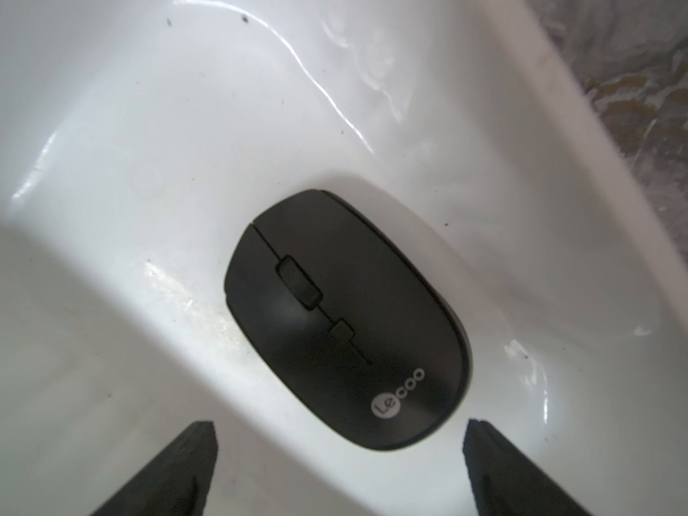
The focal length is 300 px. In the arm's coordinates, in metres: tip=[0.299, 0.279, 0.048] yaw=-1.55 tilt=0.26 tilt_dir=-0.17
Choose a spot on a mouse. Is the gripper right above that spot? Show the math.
Mouse: at (340, 314)
Spot straight below the gripper: (340, 371)
Offset right in the image ≈ -0.001 m
Offset up in the image ≈ 0.032 m
Image right, in the arm's axes = (cos(yaw), sin(yaw)) = (cos(-1.55), sin(-1.55)) = (0.021, -1.000)
Image up, in the arm's axes = (-sin(yaw), cos(yaw)) = (1.000, 0.021)
Move = offset right * image right + offset up * image up = -0.001 * (0.021, -1.000) + 0.032 * (1.000, 0.021) = (0.032, 0.002) m
Goal = tip + move = (0.299, 0.279) + (0.032, 0.002) = (0.331, 0.281) m
Length of the move = sqrt(0.032^2 + 0.002^2) = 0.032 m
Lined up (within 0.02 m)? 0.032 >= 0.02, so no
